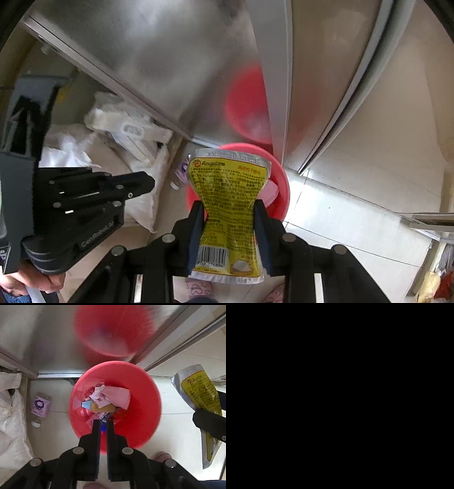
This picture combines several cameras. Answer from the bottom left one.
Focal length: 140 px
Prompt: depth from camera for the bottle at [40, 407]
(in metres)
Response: 0.489 metres

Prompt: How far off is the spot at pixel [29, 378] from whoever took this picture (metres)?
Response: 0.471 metres

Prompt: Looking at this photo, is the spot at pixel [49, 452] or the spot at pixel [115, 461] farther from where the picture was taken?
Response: The spot at pixel [49, 452]

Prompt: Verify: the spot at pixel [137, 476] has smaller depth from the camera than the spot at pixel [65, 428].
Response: Yes

